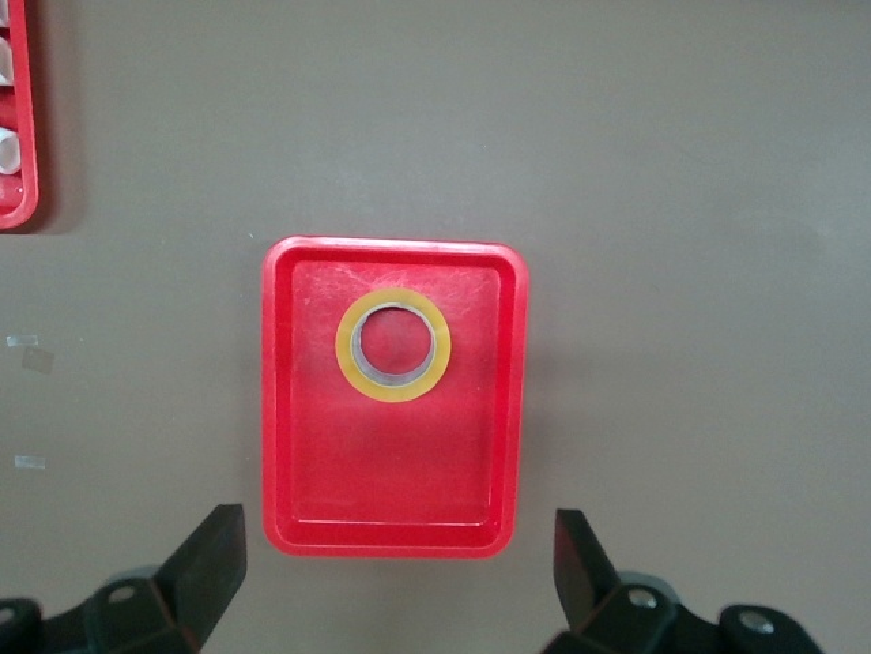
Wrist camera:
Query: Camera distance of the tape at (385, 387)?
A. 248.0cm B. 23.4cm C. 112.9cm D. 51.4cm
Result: D. 51.4cm
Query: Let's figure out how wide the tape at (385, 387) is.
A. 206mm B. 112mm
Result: B. 112mm
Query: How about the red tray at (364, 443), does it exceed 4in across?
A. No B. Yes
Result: B. Yes
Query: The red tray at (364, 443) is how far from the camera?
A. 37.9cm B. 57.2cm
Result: B. 57.2cm
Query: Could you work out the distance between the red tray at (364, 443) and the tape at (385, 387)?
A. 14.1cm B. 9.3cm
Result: B. 9.3cm
